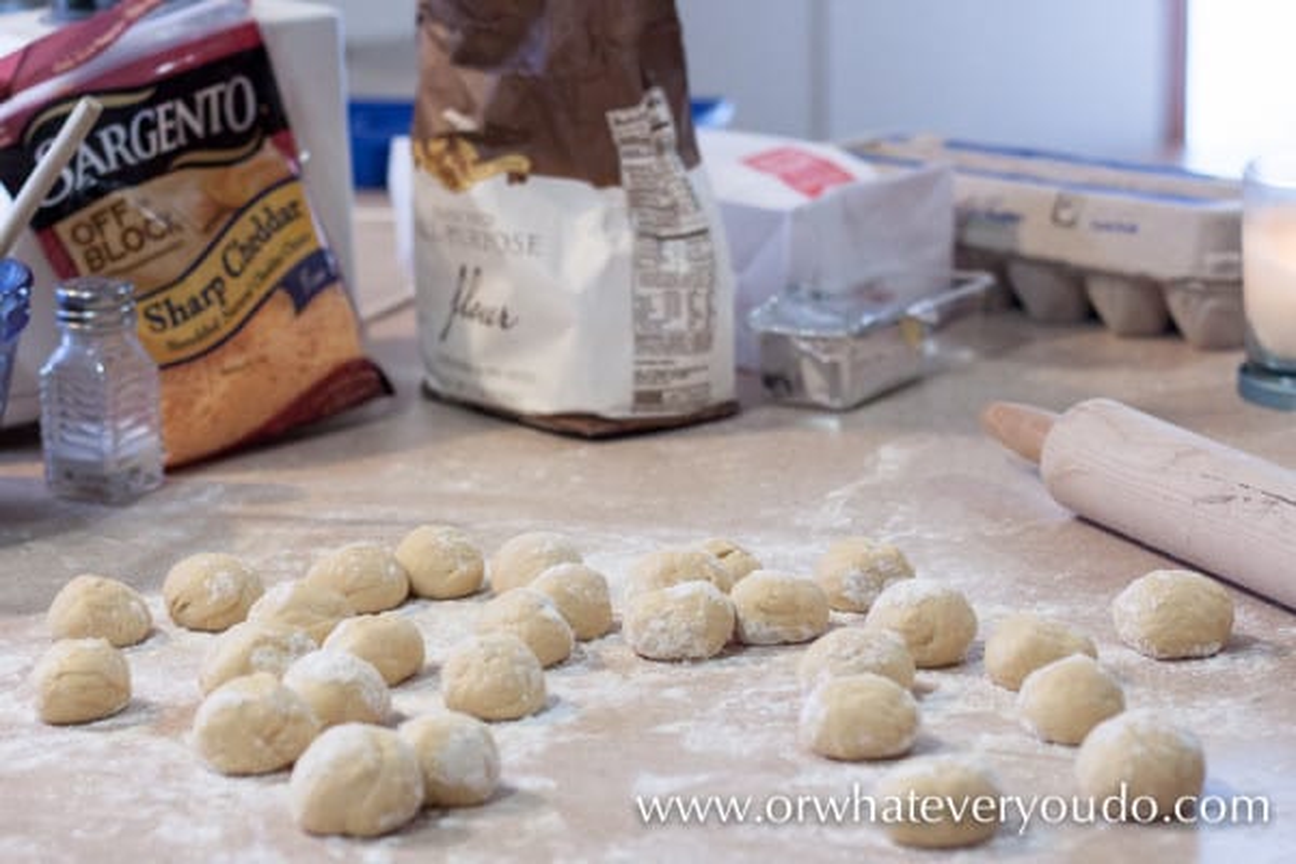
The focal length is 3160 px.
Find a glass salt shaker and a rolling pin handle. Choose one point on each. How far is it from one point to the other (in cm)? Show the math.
Glass salt shaker: pixel (100, 398), depth: about 141.6 cm
Rolling pin handle: pixel (1018, 426), depth: about 143.4 cm
Offset in the image plane: about 41.3 cm
Depth offset = 143.4 - 141.6 = 1.8 cm
Distance = sqrt(offset in the image plane^2 + depth offset^2) = sqrt(41.3^2 + 1.8^2) = 41.3 cm
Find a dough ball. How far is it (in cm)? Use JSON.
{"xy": [355, 783], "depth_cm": 111.2}
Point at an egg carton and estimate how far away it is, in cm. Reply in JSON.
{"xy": [1094, 236], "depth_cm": 163.3}
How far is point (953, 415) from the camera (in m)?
1.549
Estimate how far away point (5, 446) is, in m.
1.524
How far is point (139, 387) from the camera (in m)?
1.427
